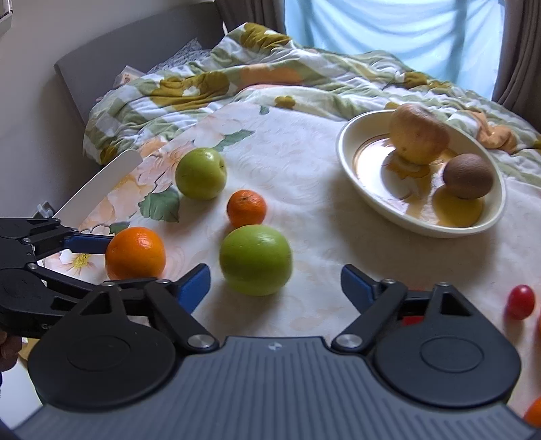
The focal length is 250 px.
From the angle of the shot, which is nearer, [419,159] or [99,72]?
[419,159]

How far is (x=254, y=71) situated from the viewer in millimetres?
831

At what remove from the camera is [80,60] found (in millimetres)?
735

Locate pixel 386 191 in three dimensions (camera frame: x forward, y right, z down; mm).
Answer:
(229, 110, -16)

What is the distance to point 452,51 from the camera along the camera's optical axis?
0.886 meters

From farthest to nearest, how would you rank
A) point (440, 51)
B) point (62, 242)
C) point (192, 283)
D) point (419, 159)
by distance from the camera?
1. point (440, 51)
2. point (419, 159)
3. point (62, 242)
4. point (192, 283)

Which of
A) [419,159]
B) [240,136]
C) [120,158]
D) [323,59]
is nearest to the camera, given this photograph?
[419,159]

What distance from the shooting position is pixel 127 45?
89.6 centimetres

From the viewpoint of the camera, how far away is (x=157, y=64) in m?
1.073

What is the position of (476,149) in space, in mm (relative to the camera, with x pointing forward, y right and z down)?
(226, 246, -71)

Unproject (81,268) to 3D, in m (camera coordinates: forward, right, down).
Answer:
(0.209, -0.208, 0.066)

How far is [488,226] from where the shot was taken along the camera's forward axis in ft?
0.502

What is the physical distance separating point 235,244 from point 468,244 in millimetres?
207

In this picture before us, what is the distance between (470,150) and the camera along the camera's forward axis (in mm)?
234

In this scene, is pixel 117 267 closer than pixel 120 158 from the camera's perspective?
Yes

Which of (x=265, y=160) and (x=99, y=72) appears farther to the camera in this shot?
(x=99, y=72)

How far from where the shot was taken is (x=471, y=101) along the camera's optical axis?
2.286 feet

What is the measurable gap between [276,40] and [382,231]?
995 mm

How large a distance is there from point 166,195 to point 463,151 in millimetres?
364

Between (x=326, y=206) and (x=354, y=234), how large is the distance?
0.127 feet

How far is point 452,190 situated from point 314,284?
0.160m

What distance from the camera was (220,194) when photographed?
0.852 ft

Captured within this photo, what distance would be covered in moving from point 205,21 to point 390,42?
111.0 centimetres
